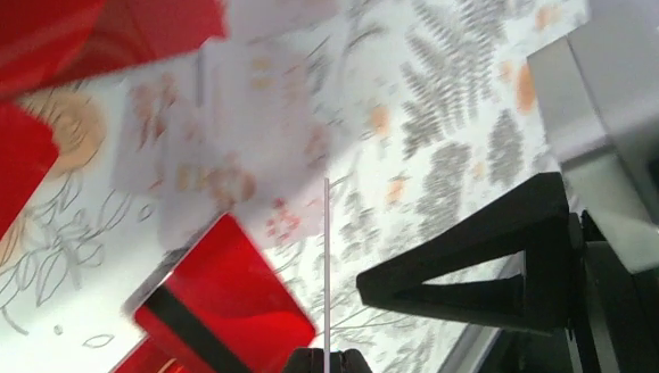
Prompt: How much farther from the camera is pixel x=486, y=141 than pixel x=431, y=1 in inches? Round it.
Response: ~3 in

Prompt: Taking pixel x=655, y=249 as the closer one, how much farther is pixel x=335, y=297 in inches? Round it.
Response: ~6 in

Prompt: Estimate the distance between the camera and pixel x=101, y=7. Answer in inches. Round it.
Response: ~6 in

Prompt: Report the depth value at pixel x=544, y=182. Answer in inches. Round it.
Response: ~6 in

Prompt: Where along the depth axis is pixel x=410, y=58, counting from the camera in inches? Round it.
Response: ~11 in

Prompt: I'm wondering how far pixel x=486, y=141 is from pixel x=410, y=58. Answer in inches. Round it.
Response: ~4 in

Prompt: Measure pixel x=335, y=297 to pixel x=544, y=182, straight line. Answer in inches. Round it.
Response: ~5 in

